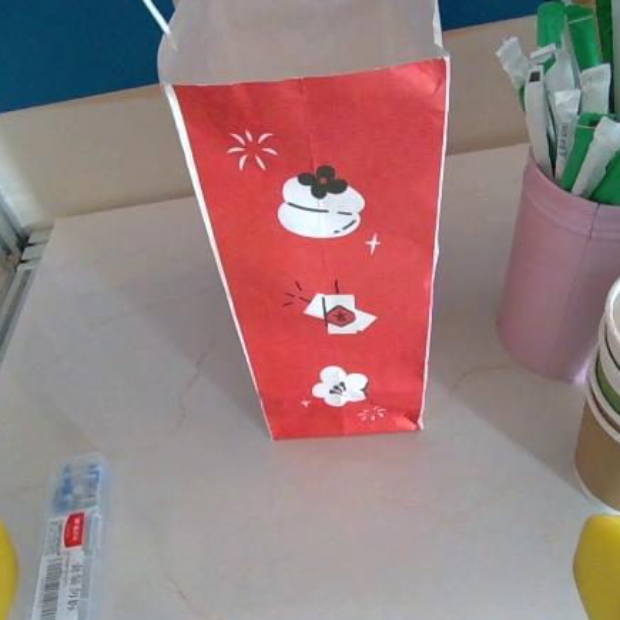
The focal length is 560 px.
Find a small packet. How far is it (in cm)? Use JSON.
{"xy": [63, 609], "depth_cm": 34.1}
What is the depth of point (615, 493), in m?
0.320
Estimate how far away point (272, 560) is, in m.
0.358
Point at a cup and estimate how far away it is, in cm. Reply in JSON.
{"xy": [573, 245], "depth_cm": 32.2}
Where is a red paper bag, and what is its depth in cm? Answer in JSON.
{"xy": [310, 103], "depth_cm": 21.9}
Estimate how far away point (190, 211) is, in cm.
62.2
